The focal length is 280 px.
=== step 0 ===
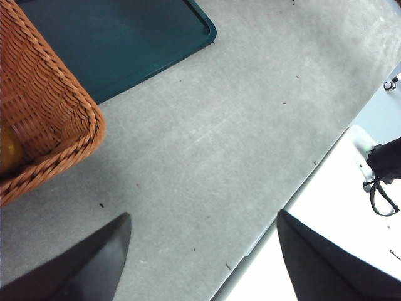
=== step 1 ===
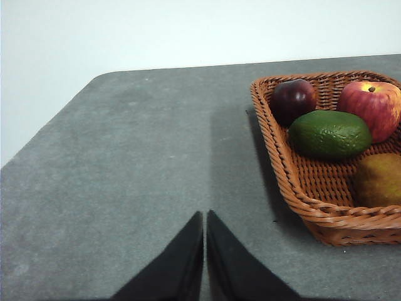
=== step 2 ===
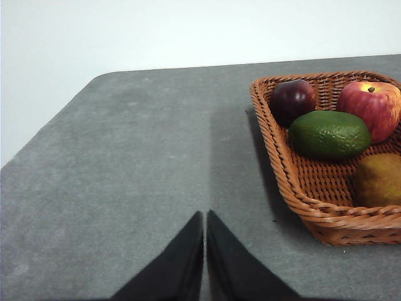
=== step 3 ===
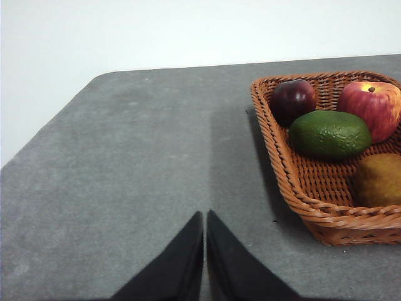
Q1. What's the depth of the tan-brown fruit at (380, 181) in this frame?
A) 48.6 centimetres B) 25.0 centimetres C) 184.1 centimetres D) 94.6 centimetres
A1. B)

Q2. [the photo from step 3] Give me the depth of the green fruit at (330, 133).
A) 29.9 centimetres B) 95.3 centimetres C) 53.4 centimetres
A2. A)

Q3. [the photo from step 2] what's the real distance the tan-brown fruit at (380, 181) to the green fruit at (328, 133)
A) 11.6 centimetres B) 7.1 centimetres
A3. B)

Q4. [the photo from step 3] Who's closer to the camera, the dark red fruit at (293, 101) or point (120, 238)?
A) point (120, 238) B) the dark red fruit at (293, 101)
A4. A)

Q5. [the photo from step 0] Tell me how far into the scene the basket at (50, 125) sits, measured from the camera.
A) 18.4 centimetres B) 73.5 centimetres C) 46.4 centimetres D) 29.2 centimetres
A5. D)

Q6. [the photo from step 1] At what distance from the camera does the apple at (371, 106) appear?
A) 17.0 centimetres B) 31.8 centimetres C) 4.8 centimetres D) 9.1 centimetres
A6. B)

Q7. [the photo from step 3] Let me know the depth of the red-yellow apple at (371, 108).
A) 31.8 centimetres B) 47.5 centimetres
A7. A)

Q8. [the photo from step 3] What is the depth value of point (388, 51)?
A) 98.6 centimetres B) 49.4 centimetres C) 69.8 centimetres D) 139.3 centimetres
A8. C)

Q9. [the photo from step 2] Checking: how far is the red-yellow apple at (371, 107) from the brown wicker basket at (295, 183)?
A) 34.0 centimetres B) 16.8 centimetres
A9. B)

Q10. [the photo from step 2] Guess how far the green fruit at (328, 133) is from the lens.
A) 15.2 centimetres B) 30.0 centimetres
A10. B)

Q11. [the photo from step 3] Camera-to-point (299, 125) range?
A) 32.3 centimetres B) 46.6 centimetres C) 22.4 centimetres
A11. A)

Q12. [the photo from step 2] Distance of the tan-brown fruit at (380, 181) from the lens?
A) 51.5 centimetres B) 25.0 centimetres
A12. B)

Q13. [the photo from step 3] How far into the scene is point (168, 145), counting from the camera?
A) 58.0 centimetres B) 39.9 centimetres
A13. B)

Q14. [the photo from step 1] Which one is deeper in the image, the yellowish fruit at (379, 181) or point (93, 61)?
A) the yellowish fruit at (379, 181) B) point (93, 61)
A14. B)

